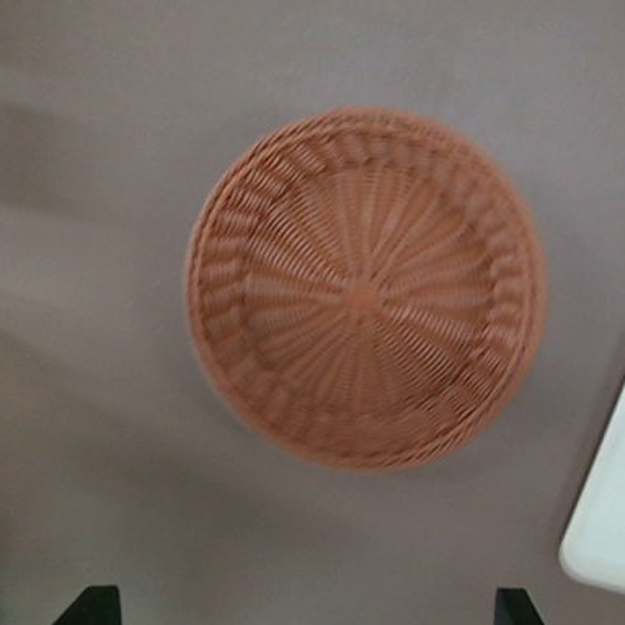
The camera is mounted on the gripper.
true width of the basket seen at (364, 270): 288 millimeters
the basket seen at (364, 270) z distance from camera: 550 millimeters
